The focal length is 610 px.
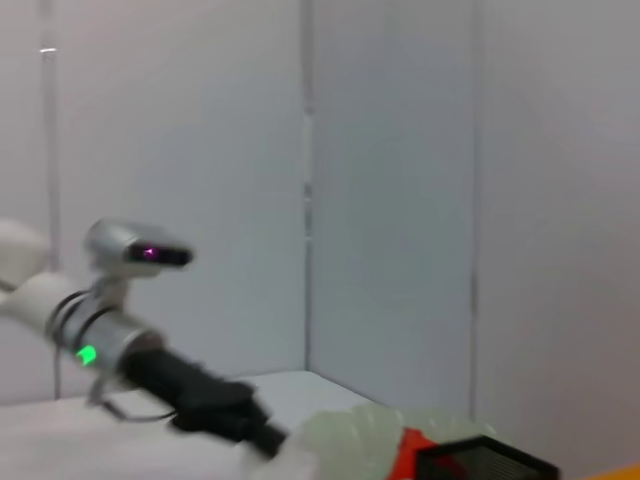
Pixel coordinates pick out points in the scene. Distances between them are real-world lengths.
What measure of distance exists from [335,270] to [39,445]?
19.13 inches

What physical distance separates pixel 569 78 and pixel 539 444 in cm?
37.9

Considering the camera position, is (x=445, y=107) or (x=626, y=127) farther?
(x=445, y=107)

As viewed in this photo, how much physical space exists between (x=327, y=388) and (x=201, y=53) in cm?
56.1

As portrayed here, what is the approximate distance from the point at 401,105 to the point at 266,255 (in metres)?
0.352

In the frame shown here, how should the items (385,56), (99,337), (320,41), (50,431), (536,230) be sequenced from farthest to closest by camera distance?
(320,41) → (385,56) → (50,431) → (536,230) → (99,337)

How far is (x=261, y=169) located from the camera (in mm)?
1022

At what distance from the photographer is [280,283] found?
1.049 metres

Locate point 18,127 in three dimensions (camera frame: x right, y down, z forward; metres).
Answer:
(-0.409, -0.153, 0.845)

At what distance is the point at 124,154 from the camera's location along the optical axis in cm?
91.4

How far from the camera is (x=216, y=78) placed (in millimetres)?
977

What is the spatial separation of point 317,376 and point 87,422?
38.4 centimetres

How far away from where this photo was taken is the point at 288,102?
1.041 metres

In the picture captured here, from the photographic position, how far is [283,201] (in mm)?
1045

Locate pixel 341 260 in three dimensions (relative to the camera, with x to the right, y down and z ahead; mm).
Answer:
(34, 33, 982)

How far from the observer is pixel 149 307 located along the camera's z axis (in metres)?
0.942

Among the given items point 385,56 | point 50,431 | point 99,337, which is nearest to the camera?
point 99,337

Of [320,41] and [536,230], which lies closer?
[536,230]

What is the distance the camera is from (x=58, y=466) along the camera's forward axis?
64.9cm

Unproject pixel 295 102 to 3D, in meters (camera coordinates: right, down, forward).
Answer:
(-0.041, -0.234, 1.048)

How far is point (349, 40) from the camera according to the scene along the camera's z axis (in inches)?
37.02

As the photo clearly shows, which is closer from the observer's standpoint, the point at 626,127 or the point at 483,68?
the point at 626,127

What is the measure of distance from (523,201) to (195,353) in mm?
571
